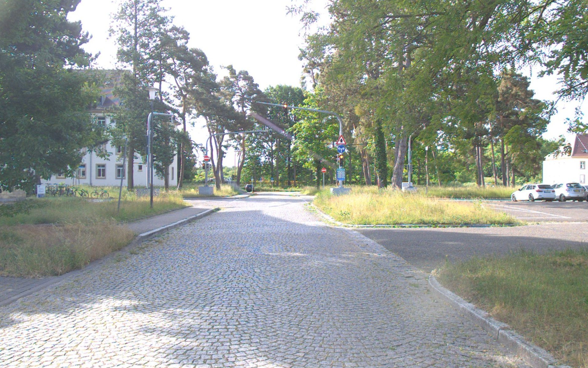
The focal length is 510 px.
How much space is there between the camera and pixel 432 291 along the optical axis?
768cm

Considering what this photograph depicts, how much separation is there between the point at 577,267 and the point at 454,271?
1856mm

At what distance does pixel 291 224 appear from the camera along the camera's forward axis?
19.0 metres

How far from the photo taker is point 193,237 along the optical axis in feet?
47.3

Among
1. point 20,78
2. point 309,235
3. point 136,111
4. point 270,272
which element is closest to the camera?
point 270,272

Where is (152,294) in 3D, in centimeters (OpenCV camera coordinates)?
(-195, 145, 705)

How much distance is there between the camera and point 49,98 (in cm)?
1146

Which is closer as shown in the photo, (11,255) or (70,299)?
(70,299)

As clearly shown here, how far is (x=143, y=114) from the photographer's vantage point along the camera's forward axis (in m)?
49.9

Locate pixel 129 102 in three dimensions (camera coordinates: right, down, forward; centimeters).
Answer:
(-1674, -795, 5172)

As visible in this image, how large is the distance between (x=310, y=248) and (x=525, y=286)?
6215 mm

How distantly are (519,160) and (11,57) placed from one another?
10.7 metres

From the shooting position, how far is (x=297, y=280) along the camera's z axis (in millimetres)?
8083

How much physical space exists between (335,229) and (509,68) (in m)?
10.1

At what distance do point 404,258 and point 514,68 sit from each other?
431 cm

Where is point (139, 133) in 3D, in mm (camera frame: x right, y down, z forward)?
(-15077, -4707, 49751)

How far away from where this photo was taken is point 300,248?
470 inches

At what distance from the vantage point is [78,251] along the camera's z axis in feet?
32.5

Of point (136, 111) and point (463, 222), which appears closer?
point (463, 222)

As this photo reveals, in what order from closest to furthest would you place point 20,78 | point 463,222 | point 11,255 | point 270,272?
point 270,272 → point 11,255 → point 20,78 → point 463,222

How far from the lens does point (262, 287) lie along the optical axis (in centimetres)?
744

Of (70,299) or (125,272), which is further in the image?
(125,272)

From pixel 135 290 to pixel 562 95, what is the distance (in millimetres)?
7732
